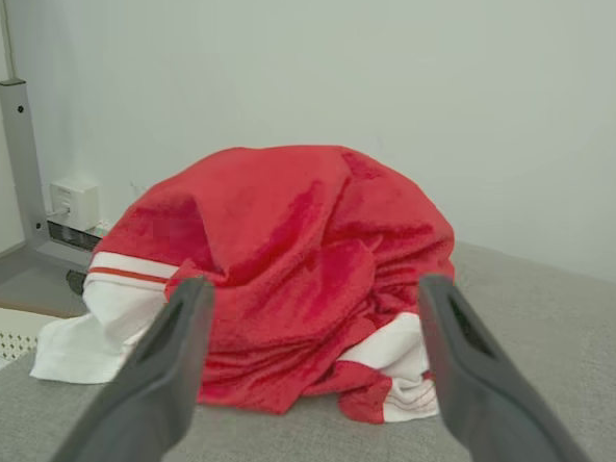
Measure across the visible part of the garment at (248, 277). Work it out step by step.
Actual size ~ 14.2 cm
Opposite edges: (234, 406), (264, 148)
Apparent size = sqrt((264 - 234)**2 + (406 - 148)**2) = 260 px
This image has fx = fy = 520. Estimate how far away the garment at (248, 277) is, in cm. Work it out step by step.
Distance from the camera = focal length * actual size / apparent size = 520 * 14.2 / 260 = 28.4 cm
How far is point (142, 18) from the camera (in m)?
0.83
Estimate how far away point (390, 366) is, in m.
0.28
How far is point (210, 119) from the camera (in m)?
0.86
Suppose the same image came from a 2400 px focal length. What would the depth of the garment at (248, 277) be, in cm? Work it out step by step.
Distance from the camera = focal length * actual size / apparent size = 2400 * 14.2 / 260 = 131.1 cm
